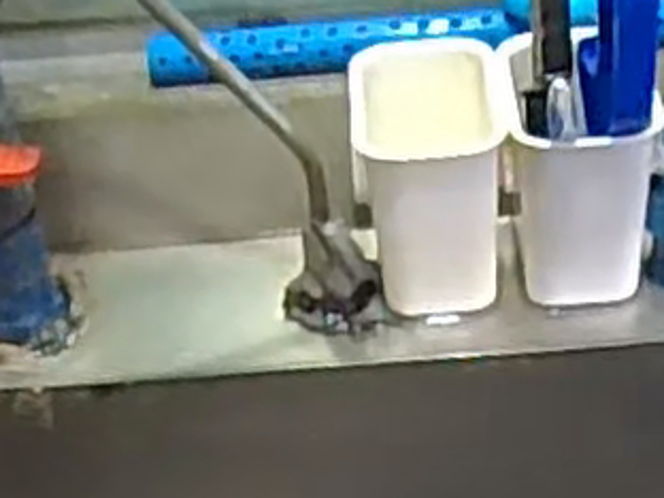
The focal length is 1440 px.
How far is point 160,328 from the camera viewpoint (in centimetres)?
73.5

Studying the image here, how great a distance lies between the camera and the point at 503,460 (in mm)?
1107

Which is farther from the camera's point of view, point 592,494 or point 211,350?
point 592,494

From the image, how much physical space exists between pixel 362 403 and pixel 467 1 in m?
0.411

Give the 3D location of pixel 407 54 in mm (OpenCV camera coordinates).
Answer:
(37, -95, 696)

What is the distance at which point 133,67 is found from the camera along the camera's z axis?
0.805 m

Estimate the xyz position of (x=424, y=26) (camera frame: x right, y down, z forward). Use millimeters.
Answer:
(49, -119, 762)

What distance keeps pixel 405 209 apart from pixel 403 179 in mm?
17

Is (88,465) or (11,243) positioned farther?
(88,465)

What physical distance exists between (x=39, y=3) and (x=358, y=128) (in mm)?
323

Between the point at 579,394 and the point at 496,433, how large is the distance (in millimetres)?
71

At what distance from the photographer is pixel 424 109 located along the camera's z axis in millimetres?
681

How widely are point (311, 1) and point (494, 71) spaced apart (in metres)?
0.134

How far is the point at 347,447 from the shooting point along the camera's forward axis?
1089mm

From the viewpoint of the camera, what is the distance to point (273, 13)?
78.6 centimetres

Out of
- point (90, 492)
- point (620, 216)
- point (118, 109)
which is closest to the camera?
point (620, 216)

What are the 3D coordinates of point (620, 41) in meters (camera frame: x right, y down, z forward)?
(0.120, -0.087, 0.594)

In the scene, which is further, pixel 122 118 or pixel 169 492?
pixel 169 492

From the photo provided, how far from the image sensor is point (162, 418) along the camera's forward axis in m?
1.039

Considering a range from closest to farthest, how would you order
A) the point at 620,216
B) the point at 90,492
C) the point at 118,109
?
the point at 620,216 → the point at 118,109 → the point at 90,492

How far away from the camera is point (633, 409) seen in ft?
3.600

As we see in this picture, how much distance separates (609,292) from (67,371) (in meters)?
0.272

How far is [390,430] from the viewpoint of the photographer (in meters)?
1.095
